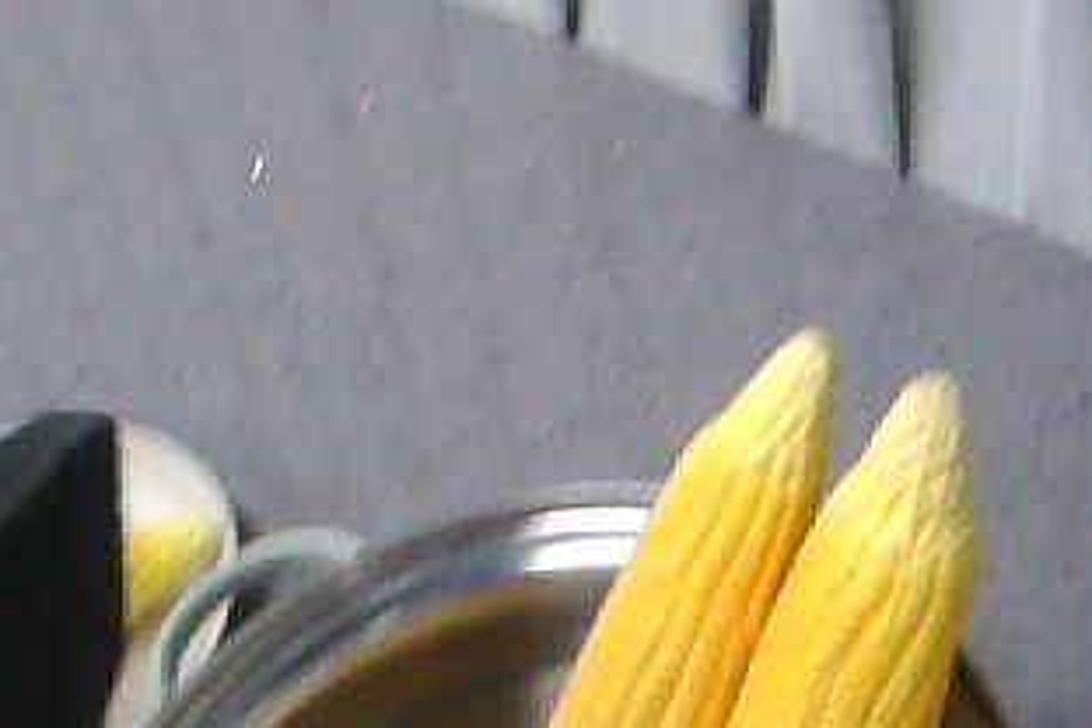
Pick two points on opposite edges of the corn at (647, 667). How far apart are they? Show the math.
Physical size ≈ 4.1 cm
Edges: (587, 643), (730, 700)
Size in the image = √((730 − 587)² + (700 − 643)²) = 154 px
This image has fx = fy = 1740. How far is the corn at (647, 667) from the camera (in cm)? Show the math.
Depth = focal length × physical size / size in the image = 1740 × 4.1 / 154 = 46.3 cm
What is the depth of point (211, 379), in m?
0.747
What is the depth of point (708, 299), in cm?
75.5
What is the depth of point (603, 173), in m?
0.837
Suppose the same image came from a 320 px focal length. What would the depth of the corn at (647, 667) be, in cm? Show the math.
Depth = focal length × physical size / size in the image = 320 × 4.1 / 154 = 8.5 cm
